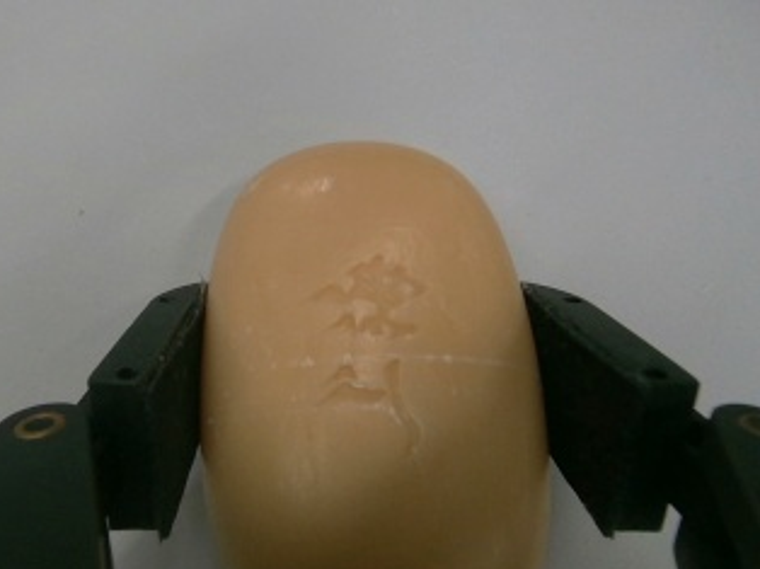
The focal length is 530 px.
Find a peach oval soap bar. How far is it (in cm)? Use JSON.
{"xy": [373, 429], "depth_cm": 6.7}
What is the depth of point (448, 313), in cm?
7.4
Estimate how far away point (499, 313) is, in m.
0.077
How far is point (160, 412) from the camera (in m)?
0.069
